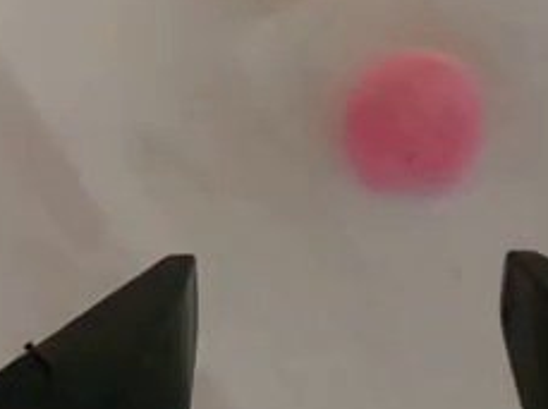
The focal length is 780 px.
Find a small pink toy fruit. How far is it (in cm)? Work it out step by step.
Location: (417, 96)
Endpoints: (412, 51), (412, 190)
Size in the image = 190 - 51 = 139 px
Real size: about 3.2 cm
Depth = focal length * real size / size in the image = 780 * 3.2 / 139 = 18.0 cm
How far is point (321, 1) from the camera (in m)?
0.17
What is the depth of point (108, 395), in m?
0.07
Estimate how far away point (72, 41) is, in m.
0.17
